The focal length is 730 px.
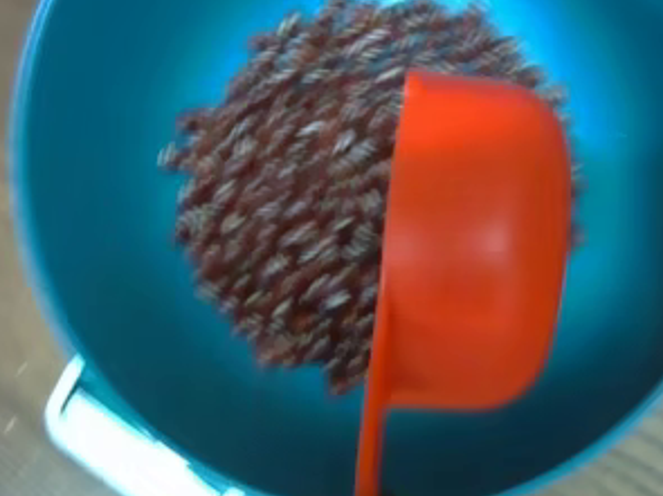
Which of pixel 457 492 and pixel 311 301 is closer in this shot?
pixel 457 492

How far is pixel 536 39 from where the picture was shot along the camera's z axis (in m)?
0.211

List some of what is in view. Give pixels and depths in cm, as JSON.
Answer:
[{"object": "beans", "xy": [279, 185], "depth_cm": 21.7}, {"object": "scoop", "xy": [473, 261], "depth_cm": 11.7}, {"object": "bowl", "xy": [639, 75], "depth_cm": 18.5}]

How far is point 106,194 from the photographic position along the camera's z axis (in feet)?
0.660

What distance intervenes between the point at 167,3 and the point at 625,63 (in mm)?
123

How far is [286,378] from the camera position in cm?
21.0

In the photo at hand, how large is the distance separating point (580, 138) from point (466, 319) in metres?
0.111

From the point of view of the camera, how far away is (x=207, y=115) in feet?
0.736

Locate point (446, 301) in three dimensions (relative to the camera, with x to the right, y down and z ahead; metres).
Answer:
(0.019, 0.009, 0.117)

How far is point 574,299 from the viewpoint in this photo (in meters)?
0.201

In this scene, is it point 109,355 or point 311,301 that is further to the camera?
point 311,301

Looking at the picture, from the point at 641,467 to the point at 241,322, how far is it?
0.144 meters

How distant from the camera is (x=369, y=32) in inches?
8.65

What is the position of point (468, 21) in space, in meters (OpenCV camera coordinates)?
(0.041, -0.066, 0.215)

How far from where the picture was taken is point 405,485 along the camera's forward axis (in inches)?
6.57

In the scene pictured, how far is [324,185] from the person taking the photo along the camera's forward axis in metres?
0.214

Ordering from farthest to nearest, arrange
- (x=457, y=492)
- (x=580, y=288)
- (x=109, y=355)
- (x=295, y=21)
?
(x=295, y=21) → (x=580, y=288) → (x=109, y=355) → (x=457, y=492)

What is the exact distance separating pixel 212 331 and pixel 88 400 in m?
0.083
